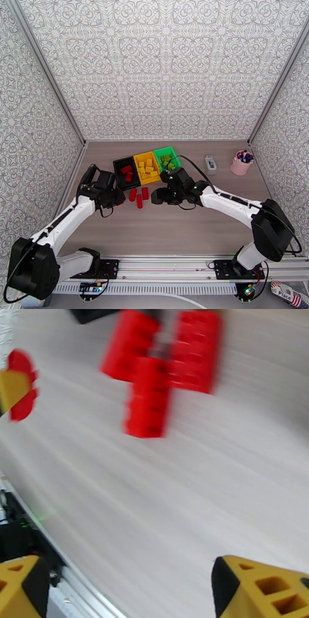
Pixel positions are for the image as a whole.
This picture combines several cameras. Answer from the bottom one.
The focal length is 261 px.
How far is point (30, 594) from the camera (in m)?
0.072
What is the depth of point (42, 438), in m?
0.359
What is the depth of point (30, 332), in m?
0.385
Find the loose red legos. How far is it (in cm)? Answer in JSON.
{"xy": [155, 365], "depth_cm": 19.2}
